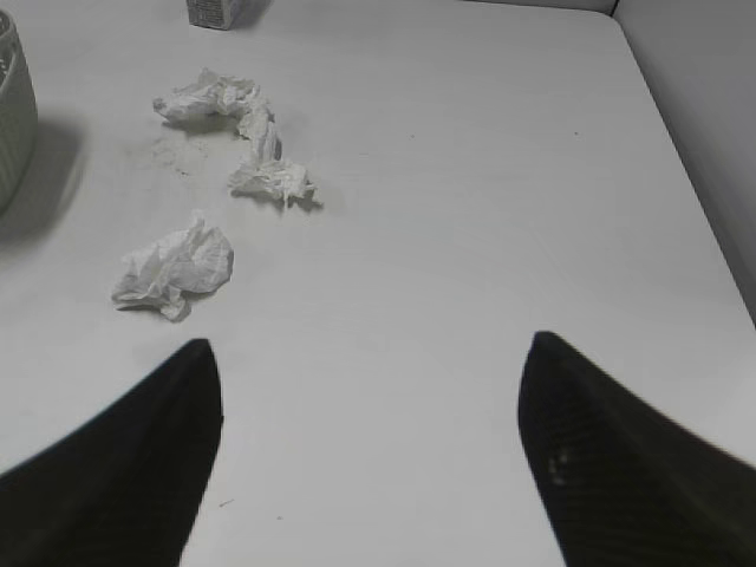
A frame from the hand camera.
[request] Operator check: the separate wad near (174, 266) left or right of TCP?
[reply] left
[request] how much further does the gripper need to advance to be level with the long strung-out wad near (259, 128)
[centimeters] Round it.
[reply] 36
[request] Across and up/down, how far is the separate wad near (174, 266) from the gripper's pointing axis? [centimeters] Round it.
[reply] left: 12 and down: 7
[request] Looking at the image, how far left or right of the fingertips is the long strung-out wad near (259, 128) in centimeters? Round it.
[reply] left: 8
